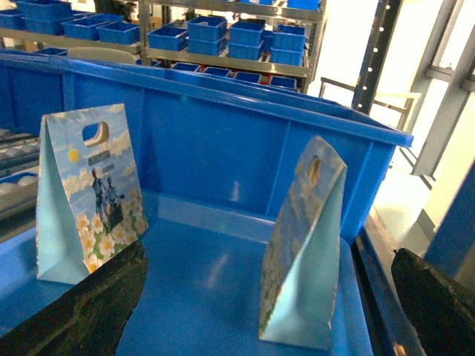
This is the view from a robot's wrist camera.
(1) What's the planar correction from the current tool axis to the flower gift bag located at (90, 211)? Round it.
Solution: Left: 0.15 meters, then down: 0.09 meters
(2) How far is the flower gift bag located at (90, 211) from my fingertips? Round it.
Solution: Around 0.23 meters
